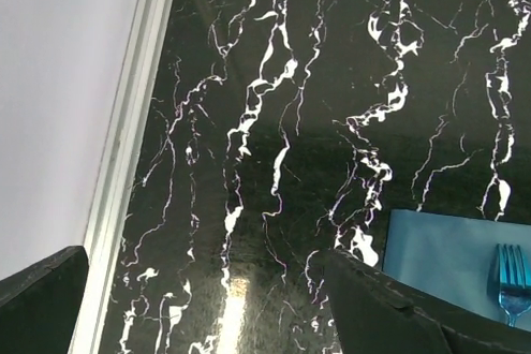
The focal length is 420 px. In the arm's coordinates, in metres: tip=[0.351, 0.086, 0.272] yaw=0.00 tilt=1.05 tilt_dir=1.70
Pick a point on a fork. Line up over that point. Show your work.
Fork: pixel (514, 267)
Going straight down, the gripper lands at: (264, 271)
Gap right in the image ≈ 0.211 m
Gap up in the image ≈ 0.005 m
Image right, in the arm's axes = (cos(yaw), sin(yaw)) = (cos(0.00), sin(0.00)) = (1.000, 0.000)
Image up, in the arm's axes = (-sin(yaw), cos(yaw)) = (0.000, 1.000)
Move = gap right × image right + gap up × image up = 0.211 × (1.000, 0.000) + 0.005 × (0.000, 1.000) = (0.211, 0.005) m
Target = tip + move = (0.351, 0.086) + (0.211, 0.005) = (0.562, 0.091) m
Distance to move = √(0.211² + 0.005²) = 0.211 m
Lined up already (within 0.02 m)? 0.211 ≥ 0.02, so no
